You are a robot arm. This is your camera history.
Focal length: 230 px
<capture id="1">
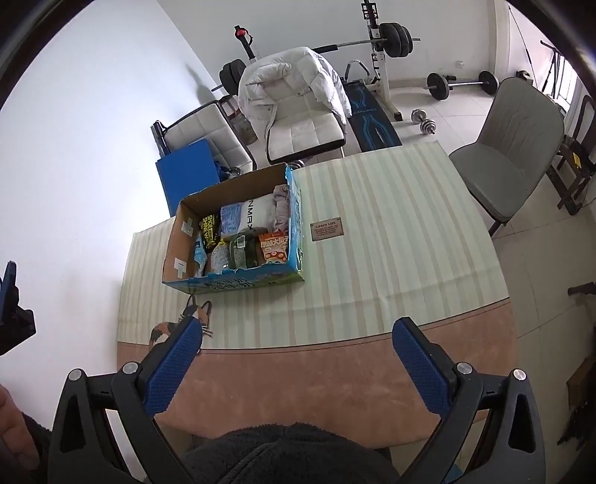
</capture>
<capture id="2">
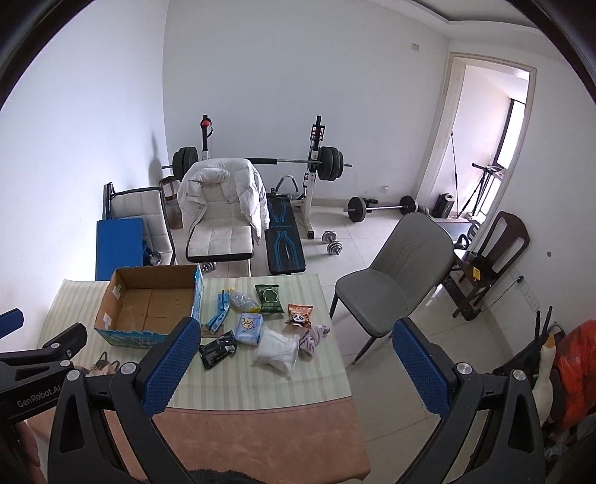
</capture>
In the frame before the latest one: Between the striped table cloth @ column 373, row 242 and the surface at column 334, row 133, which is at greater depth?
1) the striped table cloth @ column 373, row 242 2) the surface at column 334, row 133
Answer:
2
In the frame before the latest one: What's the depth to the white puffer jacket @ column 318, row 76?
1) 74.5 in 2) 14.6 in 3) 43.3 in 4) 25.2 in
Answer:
3
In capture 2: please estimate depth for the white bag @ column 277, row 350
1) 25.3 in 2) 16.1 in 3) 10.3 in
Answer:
1
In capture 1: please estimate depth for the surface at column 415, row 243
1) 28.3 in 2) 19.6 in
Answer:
2
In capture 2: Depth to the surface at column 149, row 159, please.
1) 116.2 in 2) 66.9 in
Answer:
2
